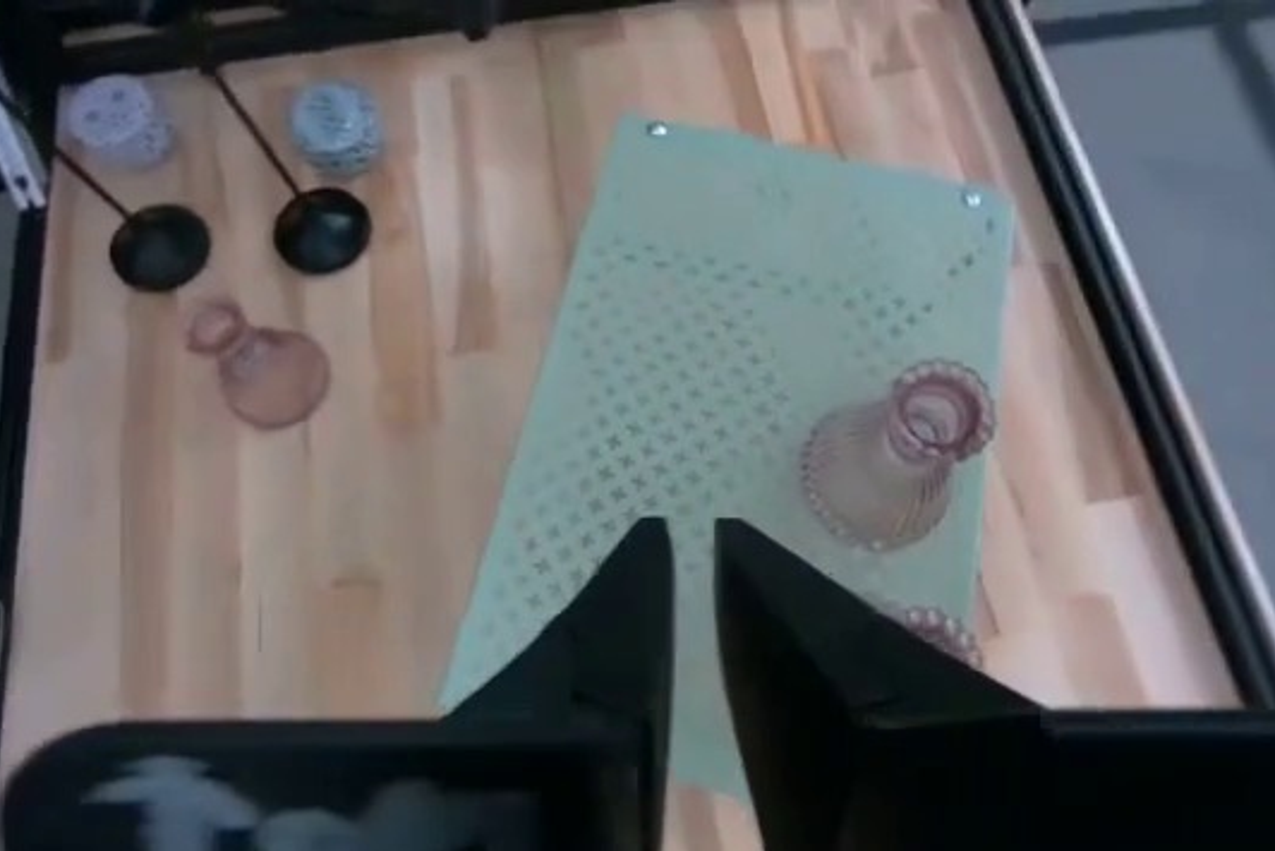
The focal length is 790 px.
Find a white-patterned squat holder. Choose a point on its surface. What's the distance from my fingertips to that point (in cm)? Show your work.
Where the fingertips would meet: at (712, 565), depth ~ 10.9 cm
White-patterned squat holder: at (118, 121), depth ~ 54.5 cm
Forward = object depth - fingertip depth = 54.5 - 10.9 = 43.6 cm
Right of the fingertips ~ -37.4 cm
Down from the fingertips ~ -23.7 cm
Total distance = sqrt(forward**2 + right**2 + down**2) = sqrt(43.6**2 + (-37.4)**2 + (-23.7)**2) = 62.1 cm
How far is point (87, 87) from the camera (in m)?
0.552
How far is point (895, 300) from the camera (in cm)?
39.0
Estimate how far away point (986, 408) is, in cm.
27.9
